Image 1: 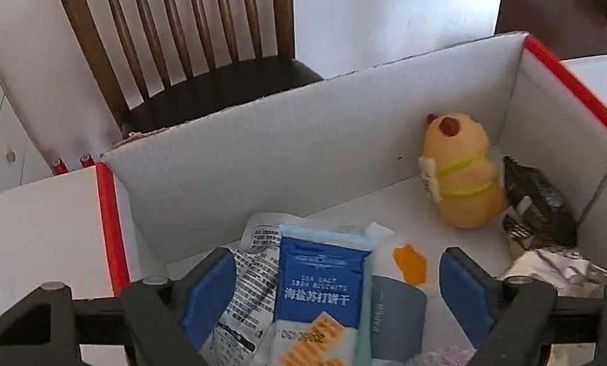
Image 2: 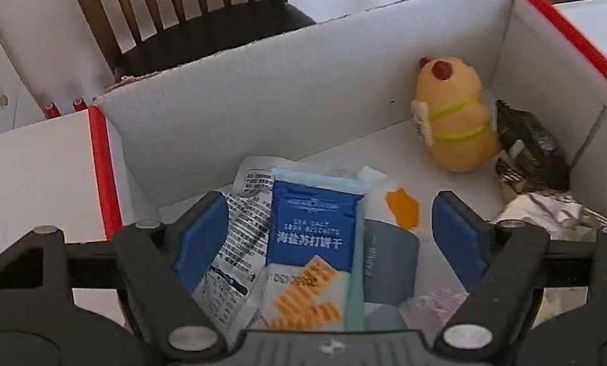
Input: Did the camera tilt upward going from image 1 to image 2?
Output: no
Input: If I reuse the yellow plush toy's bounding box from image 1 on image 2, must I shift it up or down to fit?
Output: up
